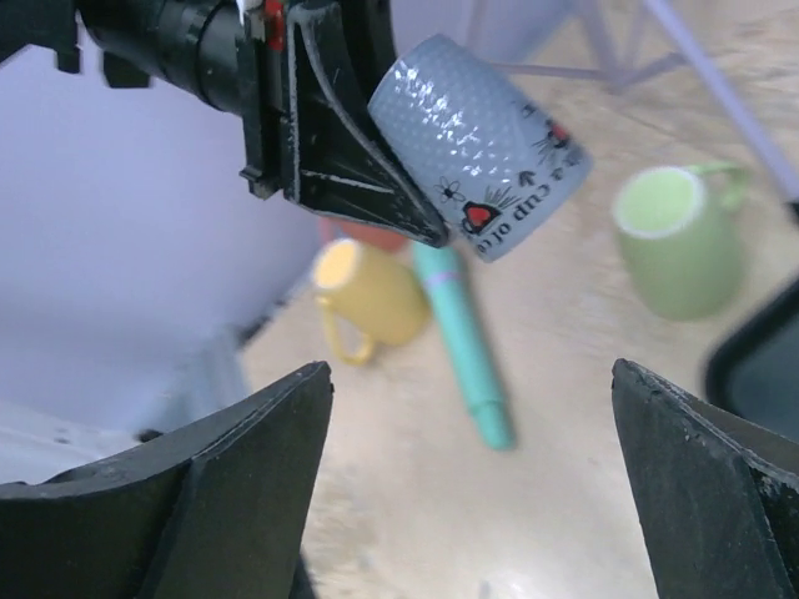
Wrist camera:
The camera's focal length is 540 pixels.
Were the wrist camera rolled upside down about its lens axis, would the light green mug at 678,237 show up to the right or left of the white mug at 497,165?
Left
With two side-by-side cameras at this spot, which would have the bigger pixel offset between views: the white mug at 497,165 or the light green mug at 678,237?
The white mug
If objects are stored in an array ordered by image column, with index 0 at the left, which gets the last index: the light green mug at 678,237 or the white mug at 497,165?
The light green mug
